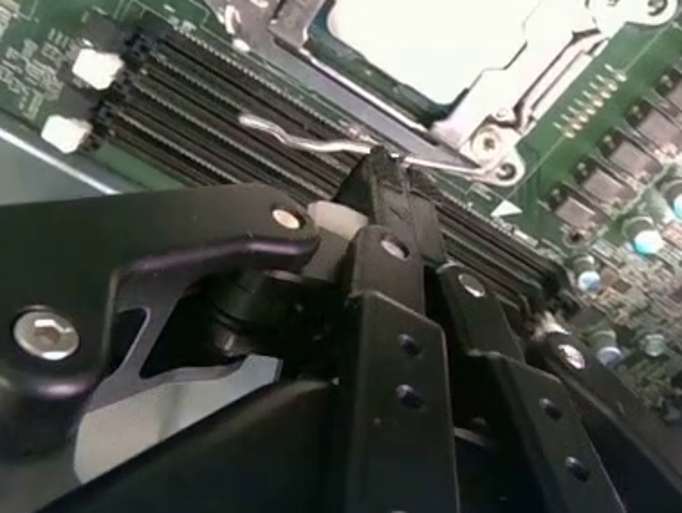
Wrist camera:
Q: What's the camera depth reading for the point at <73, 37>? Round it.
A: ~0.18 meters
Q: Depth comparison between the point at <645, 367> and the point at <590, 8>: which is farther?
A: the point at <645, 367>
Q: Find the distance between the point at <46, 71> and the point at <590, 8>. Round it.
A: ~0.14 meters
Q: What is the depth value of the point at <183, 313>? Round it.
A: ~0.11 meters
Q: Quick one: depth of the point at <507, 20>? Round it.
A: ~0.17 meters
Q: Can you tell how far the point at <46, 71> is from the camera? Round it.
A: ~0.19 meters
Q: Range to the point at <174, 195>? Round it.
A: ~0.10 meters
